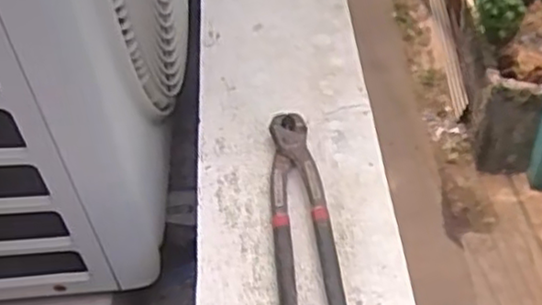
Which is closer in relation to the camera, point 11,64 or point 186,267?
point 11,64

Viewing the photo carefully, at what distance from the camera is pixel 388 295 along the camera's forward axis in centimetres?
50.0

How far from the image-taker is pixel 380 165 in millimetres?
591

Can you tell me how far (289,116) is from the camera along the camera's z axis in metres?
0.600

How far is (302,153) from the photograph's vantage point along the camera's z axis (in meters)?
0.574

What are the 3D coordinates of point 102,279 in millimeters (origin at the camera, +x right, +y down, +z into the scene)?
(-140, 108, 607)

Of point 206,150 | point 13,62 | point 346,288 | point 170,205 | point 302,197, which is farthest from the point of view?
point 170,205

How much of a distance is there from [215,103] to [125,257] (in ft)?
0.525

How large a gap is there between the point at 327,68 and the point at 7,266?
1.085ft

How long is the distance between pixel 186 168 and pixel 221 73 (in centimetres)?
21.3

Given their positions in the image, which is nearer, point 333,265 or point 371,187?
point 333,265

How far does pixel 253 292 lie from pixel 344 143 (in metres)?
0.170

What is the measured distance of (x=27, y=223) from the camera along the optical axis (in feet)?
1.815

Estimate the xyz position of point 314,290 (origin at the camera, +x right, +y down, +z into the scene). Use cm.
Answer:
(3.2, 10.1, 50.6)

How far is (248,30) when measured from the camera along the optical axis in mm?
729

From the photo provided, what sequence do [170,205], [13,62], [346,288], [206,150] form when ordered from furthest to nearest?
[170,205] > [206,150] > [346,288] > [13,62]

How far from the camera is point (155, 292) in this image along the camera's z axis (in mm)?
743

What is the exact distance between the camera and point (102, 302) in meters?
0.633

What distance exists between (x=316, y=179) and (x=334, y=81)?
0.477ft

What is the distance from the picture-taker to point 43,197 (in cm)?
53.2

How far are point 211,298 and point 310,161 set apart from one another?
13.7cm

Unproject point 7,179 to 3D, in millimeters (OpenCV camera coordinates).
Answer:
(-181, 19, 516)
